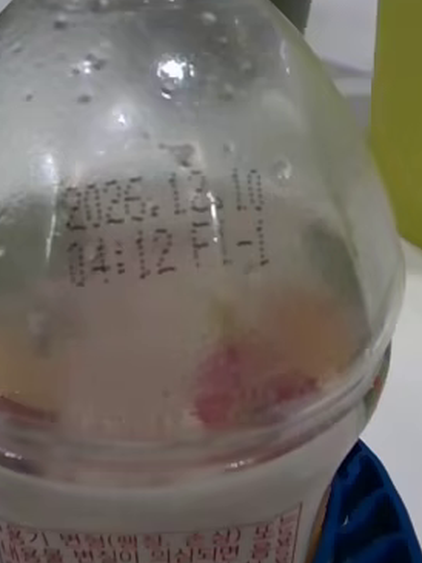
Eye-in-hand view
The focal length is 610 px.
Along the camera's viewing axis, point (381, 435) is 24.4 centimeters out.
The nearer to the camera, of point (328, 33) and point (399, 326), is point (399, 326).
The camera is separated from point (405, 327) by 29.2 centimeters.
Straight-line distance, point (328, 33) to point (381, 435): 48.9 centimeters.
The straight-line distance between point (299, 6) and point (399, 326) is 30.4 centimeters.
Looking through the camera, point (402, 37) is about 28.8 centimeters away.
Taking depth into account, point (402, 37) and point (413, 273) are 11.7 centimeters apart.
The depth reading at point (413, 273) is 32.3 centimeters.
